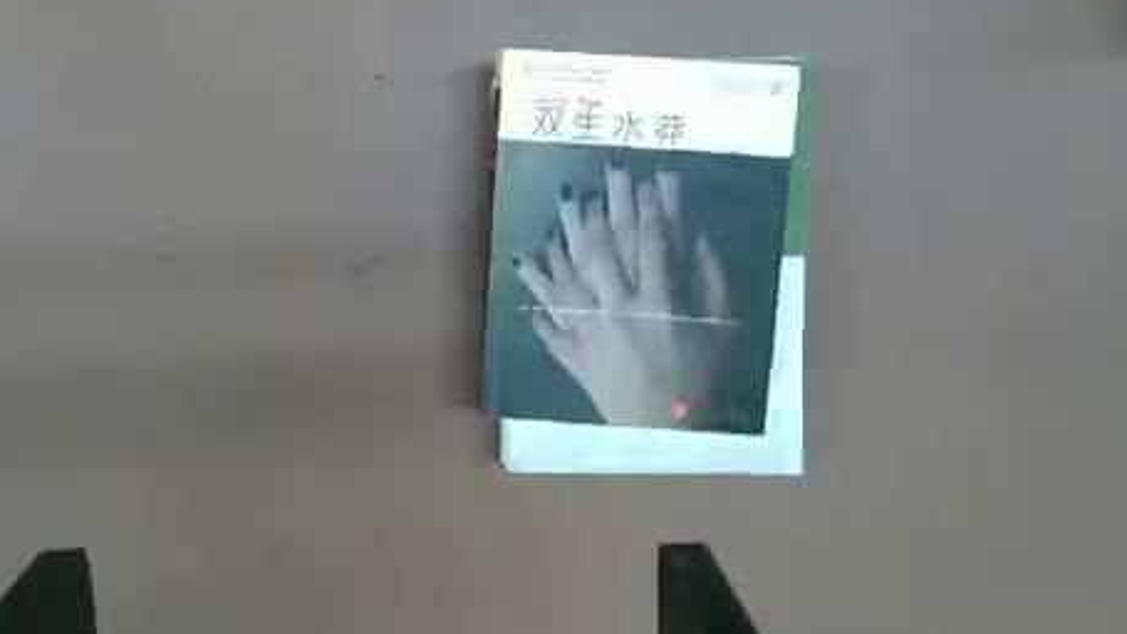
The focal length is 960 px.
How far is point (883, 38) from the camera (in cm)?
58.3
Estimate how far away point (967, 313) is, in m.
0.594
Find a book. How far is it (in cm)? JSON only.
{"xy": [650, 174], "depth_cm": 53.7}
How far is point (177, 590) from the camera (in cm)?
61.5
